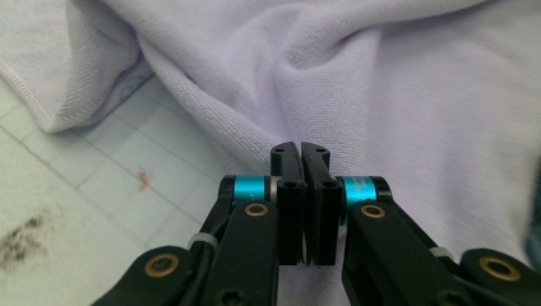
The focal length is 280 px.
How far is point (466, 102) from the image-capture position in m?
0.152

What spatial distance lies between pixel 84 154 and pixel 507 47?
0.255 m

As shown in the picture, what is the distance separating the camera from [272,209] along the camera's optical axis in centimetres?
7.2

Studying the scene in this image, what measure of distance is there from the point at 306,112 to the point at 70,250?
11.9 cm

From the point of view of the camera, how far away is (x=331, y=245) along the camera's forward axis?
81 millimetres

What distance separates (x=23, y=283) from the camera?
0.360 ft

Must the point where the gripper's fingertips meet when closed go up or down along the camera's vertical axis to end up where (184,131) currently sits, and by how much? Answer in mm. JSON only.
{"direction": "up", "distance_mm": 19}

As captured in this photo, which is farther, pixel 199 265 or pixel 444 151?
pixel 444 151

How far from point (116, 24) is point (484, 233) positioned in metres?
0.195

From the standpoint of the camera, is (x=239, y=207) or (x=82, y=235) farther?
(x=82, y=235)

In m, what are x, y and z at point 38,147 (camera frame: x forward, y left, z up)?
(0.142, 0.120, 0.003)

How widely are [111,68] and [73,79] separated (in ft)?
0.062

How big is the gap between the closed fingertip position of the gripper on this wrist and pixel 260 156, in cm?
1.5

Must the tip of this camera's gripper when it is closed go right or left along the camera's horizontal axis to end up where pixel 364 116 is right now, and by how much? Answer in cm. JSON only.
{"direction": "right", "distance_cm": 3.6}

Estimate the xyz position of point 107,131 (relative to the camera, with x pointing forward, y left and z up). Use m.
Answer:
(0.146, 0.086, 0.011)

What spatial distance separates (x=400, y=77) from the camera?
162 mm

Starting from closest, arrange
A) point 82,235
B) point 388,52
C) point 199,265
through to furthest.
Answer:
1. point 199,265
2. point 82,235
3. point 388,52

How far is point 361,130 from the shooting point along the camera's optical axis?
12.6cm

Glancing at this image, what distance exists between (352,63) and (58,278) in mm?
175

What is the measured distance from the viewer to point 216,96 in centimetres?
13.8

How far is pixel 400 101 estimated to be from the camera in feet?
0.502

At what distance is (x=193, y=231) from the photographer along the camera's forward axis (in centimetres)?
11.9

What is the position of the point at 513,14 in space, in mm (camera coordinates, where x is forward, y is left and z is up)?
(188, -165, 94)

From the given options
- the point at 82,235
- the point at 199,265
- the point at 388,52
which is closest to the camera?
the point at 199,265

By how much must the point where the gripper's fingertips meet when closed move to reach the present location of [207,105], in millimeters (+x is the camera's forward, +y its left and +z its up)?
(7, 37, 28)

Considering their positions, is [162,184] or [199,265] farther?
[162,184]

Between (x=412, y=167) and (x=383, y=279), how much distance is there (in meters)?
0.092
